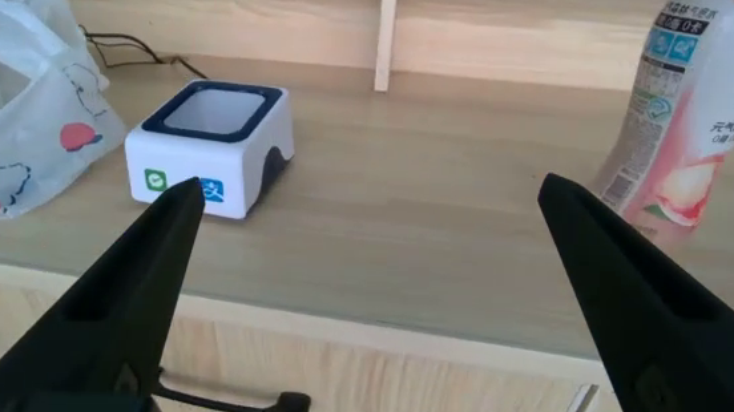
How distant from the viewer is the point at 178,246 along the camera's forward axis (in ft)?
0.326

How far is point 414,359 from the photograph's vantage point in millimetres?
304

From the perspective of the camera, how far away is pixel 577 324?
0.303m

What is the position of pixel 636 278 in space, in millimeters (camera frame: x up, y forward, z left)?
(-14, 87, -53)

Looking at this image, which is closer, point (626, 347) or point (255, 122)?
point (626, 347)

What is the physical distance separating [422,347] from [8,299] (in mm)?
320

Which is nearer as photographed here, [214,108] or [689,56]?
[689,56]

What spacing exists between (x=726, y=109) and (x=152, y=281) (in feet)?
0.974

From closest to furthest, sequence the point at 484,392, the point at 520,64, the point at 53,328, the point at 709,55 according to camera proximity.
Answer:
the point at 53,328
the point at 709,55
the point at 484,392
the point at 520,64

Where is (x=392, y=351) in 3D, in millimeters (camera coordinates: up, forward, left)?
(-102, 302, -18)

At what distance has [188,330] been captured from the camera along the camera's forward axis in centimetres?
31.0

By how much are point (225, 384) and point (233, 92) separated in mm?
245

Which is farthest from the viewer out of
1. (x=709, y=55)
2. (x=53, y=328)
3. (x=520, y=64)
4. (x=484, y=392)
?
(x=520, y=64)

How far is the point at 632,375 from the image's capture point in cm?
8.7

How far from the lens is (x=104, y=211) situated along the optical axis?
1.161ft

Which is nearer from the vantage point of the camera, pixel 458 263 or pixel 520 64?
pixel 458 263

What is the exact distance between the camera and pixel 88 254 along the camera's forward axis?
0.316m

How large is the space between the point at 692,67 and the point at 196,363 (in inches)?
14.93

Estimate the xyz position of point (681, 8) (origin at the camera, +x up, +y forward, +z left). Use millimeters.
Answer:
(108, 245, -172)

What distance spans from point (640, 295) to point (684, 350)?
0.013 metres

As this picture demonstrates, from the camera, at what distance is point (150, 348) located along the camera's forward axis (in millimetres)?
84

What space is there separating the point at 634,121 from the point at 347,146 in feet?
0.848

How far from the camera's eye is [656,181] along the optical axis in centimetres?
27.9
